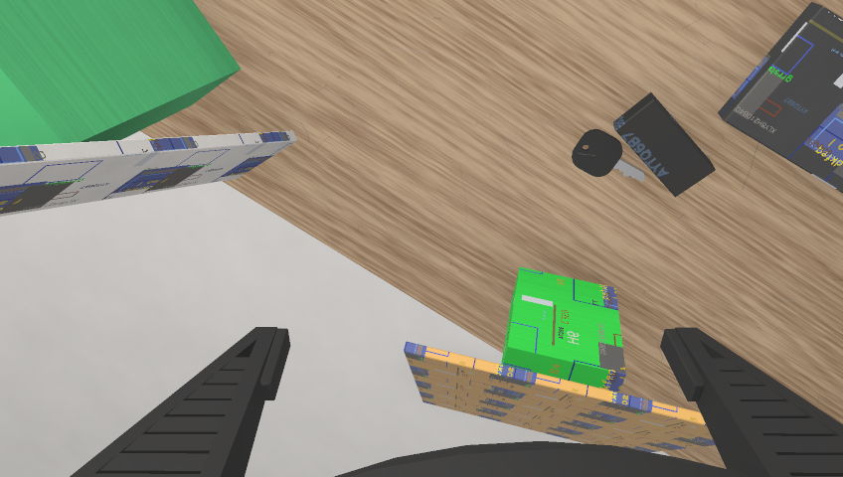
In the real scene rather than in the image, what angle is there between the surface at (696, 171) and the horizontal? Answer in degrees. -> 0
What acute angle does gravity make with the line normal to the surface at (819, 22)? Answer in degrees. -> 1
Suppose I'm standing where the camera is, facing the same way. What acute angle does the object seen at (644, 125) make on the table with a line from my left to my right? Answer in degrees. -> 44
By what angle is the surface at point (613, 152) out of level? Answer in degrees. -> 0
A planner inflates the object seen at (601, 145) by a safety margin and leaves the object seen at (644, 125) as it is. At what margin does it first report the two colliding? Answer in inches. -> 0.2
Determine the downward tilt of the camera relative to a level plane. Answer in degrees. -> 59
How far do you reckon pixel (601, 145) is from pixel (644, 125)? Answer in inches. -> 1.2
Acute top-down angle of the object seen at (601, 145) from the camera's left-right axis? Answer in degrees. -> 26
